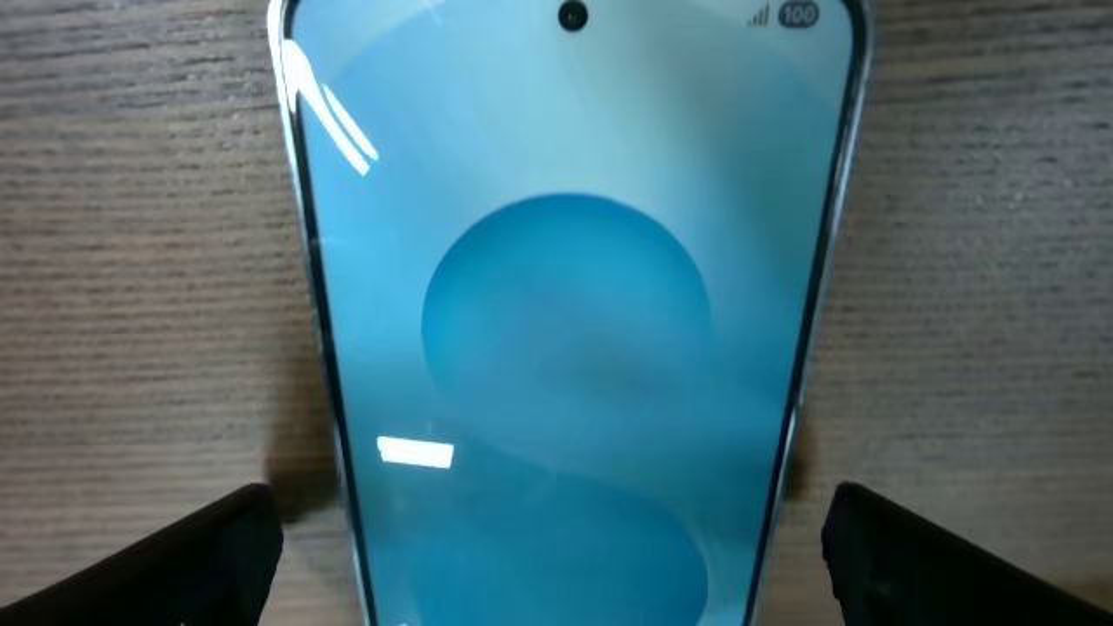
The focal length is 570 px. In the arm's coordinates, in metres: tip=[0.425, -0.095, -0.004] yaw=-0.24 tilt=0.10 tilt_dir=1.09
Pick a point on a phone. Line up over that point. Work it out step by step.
Phone: pixel (569, 157)
Going straight down, the gripper lands at: (552, 514)
Gap right in the image ≈ 0.001 m
Gap up in the image ≈ 0.058 m
Image right, in the arm's axes = (cos(yaw), sin(yaw)) = (cos(-0.24), sin(-0.24)) = (0.971, -0.238)
Image up, in the arm's axes = (-sin(yaw), cos(yaw)) = (0.238, 0.971)
Move = gap right × image right + gap up × image up = 0.001 × (0.971, -0.238) + 0.058 × (0.238, 0.971) = (0.015, 0.056) m
New position = tip + move = (0.425, -0.095) + (0.015, 0.056) = (0.440, -0.039) m
Distance to move = √(0.015² + 0.056²) = 0.058 m
Lined up before moving (within 0.02 m)? 0.058 ≥ 0.02, so no
